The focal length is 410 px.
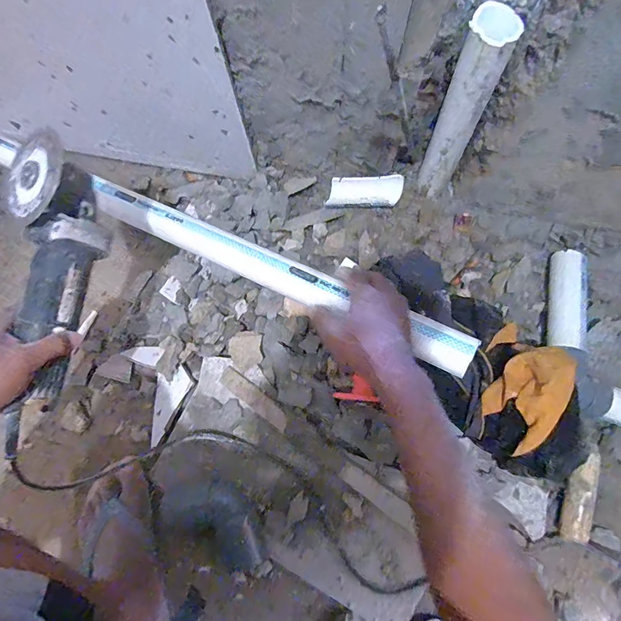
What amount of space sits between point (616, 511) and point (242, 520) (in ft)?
1.685

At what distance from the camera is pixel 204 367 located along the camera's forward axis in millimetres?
598

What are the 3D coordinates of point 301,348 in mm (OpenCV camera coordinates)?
(-12, 53, 573)

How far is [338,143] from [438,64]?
0.171 m

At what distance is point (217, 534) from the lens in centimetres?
56.0

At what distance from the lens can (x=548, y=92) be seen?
0.448 metres

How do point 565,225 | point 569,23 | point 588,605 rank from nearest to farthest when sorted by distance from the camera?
point 569,23 → point 588,605 → point 565,225

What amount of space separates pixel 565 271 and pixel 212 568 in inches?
25.72

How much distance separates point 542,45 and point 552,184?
0.228 meters

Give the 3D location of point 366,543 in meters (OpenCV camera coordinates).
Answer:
(0.074, 0.307, 0.547)

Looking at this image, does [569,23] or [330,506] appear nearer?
[569,23]

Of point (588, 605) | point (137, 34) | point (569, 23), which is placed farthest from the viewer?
point (588, 605)

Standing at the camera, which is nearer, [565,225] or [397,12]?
[397,12]

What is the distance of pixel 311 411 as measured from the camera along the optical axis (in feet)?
1.843

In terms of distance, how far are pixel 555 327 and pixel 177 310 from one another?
0.560 metres

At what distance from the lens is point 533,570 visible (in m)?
0.554

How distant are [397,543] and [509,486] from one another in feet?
0.567

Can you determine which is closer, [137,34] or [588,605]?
[137,34]

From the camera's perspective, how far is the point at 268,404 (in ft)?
1.879

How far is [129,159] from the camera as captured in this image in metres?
0.732

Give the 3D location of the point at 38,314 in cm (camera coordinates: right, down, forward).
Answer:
(-28.5, 0.4, 43.5)

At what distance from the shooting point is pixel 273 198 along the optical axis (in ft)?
2.262

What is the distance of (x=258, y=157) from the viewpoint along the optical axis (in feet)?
2.188
